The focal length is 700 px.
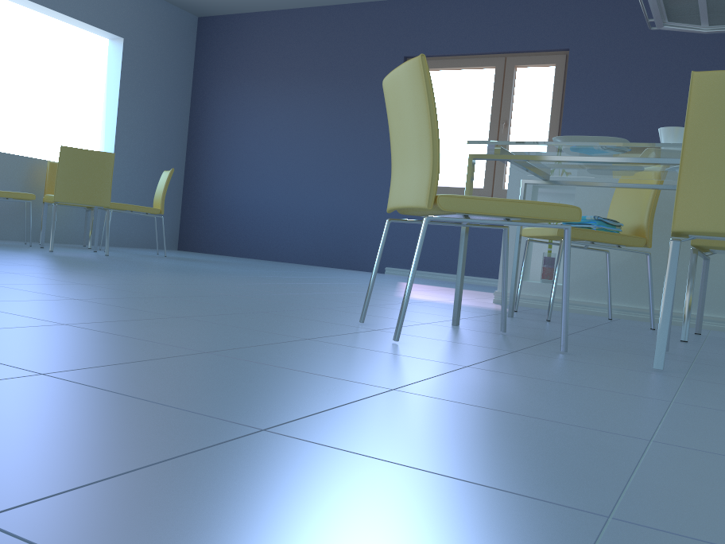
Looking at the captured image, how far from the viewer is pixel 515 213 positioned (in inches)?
69.1

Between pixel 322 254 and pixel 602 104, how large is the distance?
2817 millimetres

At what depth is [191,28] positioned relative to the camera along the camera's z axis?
293 inches

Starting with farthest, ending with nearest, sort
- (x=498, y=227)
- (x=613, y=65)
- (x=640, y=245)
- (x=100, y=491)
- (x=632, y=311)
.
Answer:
(x=613, y=65)
(x=632, y=311)
(x=640, y=245)
(x=498, y=227)
(x=100, y=491)

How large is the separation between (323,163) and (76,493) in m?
6.29

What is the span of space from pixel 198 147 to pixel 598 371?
6.52 m

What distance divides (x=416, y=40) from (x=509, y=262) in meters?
3.35

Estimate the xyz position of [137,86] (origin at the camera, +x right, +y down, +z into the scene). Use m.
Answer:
(-2.19, -1.81, 6.87)

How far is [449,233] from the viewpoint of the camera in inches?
241

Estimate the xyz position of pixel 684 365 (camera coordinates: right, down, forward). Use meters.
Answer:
(0.83, 0.24, 1.81)

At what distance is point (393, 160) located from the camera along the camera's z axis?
1983mm

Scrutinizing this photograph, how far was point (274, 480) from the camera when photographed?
656 millimetres

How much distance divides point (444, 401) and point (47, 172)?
5674 millimetres

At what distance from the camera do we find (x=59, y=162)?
4.62 m

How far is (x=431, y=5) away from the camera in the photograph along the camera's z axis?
20.5 ft

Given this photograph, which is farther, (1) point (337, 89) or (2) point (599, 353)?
(1) point (337, 89)

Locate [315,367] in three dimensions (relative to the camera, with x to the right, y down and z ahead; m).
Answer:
(-0.08, 0.17, 1.28)

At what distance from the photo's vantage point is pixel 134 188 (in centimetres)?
696

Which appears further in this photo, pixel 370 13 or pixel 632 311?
pixel 370 13

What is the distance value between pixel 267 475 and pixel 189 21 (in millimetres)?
7494

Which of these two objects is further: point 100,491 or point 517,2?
point 517,2

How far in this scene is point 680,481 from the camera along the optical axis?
78cm

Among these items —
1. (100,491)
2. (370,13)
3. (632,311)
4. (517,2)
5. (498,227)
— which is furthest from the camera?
(370,13)
